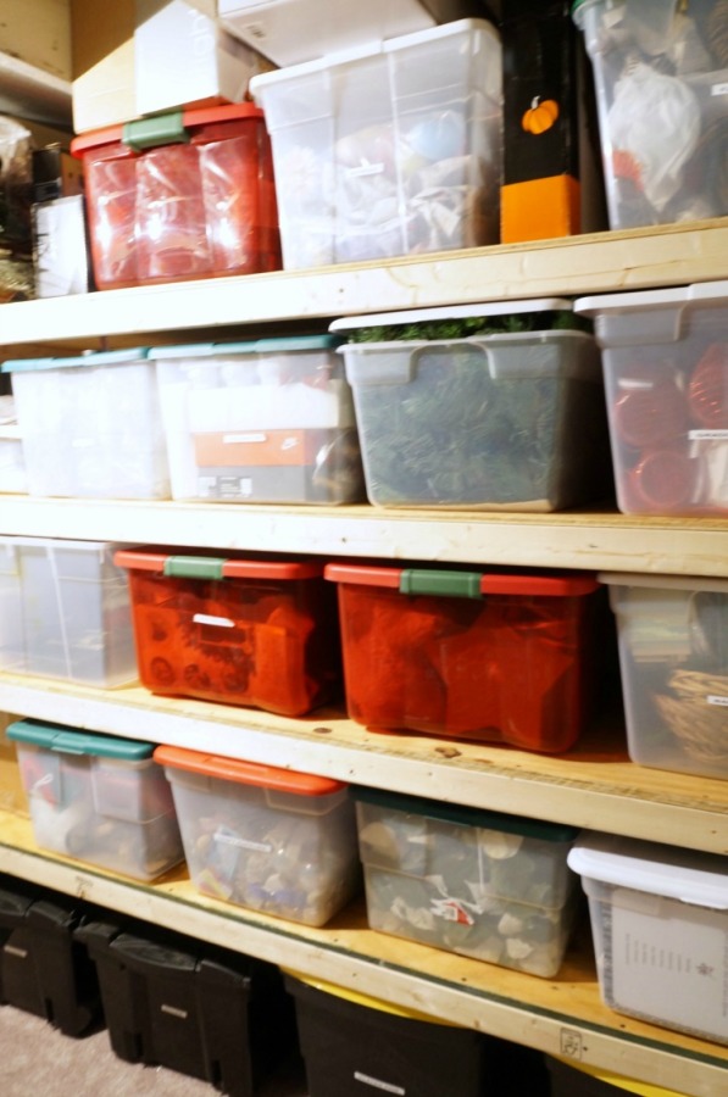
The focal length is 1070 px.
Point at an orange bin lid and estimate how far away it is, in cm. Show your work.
Location: (246, 773)
Endpoints: (154, 753), (344, 788)
Size in the image = √((344 − 154)² + (788 − 753)²) = 193 px
Real size ≈ 37.2 cm
Distance from the camera = focal length × real size ÷ size in the image = 1070 × 37.2 ÷ 193 = 206.2 cm
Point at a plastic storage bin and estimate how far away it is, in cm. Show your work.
Location: (478, 407)
Endpoints: (349, 380), (607, 434)
Size in the image = √((607 − 349)² + (434 − 380)²) = 264 px
Real size ≈ 45.1 cm
Distance from the camera = focal length × real size ÷ size in the image = 1070 × 45.1 ÷ 264 = 182.8 cm
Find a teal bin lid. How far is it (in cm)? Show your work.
Location: (467, 814)
Endpoints: (353, 792), (577, 836)
Size in the image = √((577 − 353)² + (836 − 792)²) = 228 px
Real size ≈ 41.2 cm
Distance from the camera = focal length × real size ÷ size in the image = 1070 × 41.2 ÷ 228 = 193.4 cm
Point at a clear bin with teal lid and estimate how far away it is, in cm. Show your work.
Location: (98, 798)
Endpoints: (9, 727), (177, 862)
Size in the image = √((177 − 9)² + (862 − 727)²) = 216 px
Real size ≈ 46.5 cm
Distance from the camera = focal length × real size ÷ size in the image = 1070 × 46.5 ÷ 216 = 230.3 cm
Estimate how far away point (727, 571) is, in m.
1.646
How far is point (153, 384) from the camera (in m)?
2.144
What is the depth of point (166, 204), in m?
2.062
